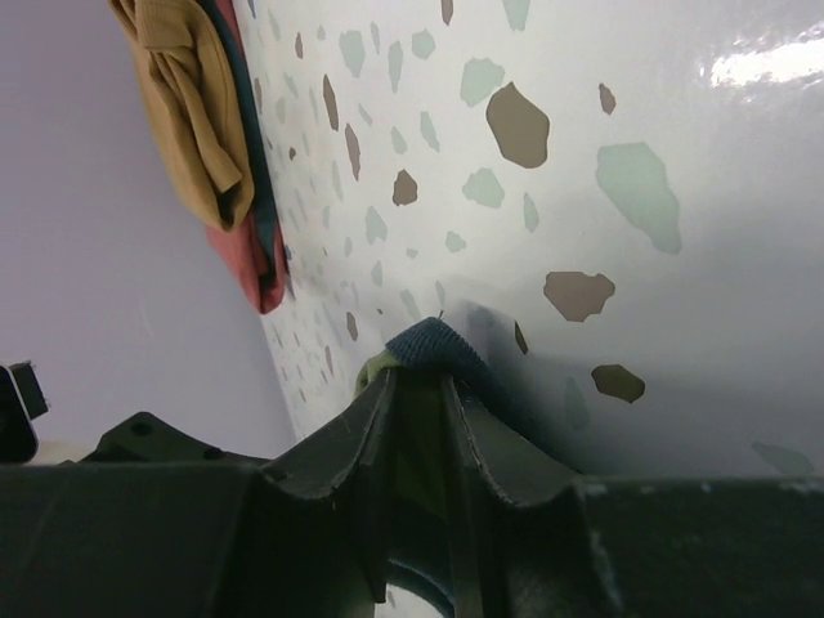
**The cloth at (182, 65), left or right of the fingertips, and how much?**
left: 5.3 in

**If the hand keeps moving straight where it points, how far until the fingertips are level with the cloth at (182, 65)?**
about 8.1 in

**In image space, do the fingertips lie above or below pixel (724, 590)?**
above

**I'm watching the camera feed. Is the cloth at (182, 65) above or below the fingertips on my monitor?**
above

